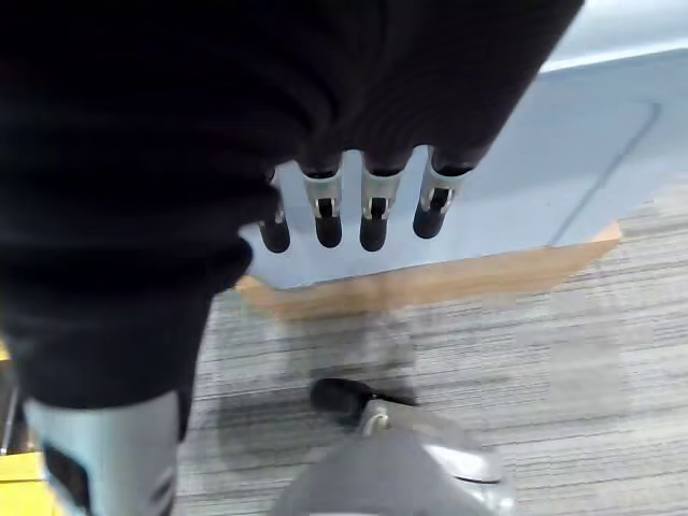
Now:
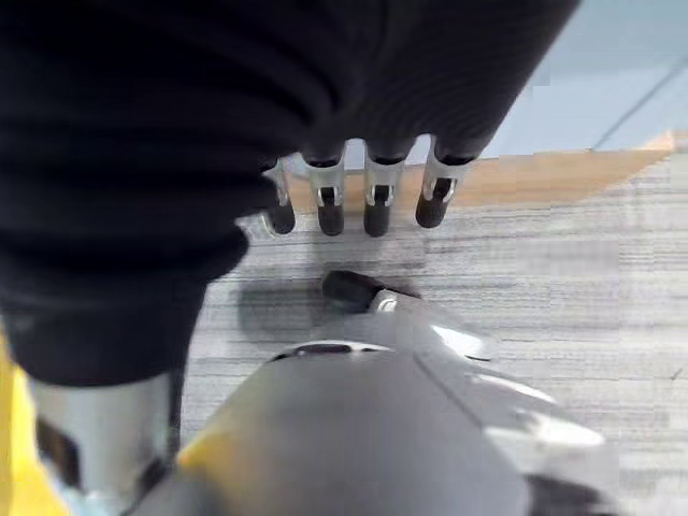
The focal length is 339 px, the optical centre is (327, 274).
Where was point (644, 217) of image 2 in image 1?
[617, 298]
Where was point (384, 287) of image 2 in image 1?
[374, 394]
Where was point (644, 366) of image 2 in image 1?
[664, 456]
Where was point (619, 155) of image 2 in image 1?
[575, 245]
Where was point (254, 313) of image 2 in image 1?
[235, 434]
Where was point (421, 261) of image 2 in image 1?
[410, 360]
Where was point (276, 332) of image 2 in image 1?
[262, 455]
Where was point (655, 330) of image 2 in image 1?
[663, 414]
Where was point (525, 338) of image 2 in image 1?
[533, 437]
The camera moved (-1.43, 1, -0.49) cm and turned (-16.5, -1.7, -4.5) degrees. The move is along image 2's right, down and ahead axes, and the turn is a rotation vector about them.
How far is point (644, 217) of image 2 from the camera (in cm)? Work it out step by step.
Same point in image 1: (617, 298)
Lens distortion: small
Without the rotation = (617, 298) rotated by (16.5, 1.7, 4.5) degrees = (639, 223)
Shift in y = 223 - 217 = 6 px, too small to triangulate
Depth by eye ≈ 55.2 cm
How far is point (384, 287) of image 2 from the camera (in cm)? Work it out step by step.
Same point in image 1: (374, 394)
Lens distortion: small
Without the rotation = (374, 394) rotated by (16.5, 1.7, 4.5) degrees = (376, 296)
Shift in y = 296 - 287 = 9 px, too small to triangulate
Depth by eye ≈ 58.8 cm
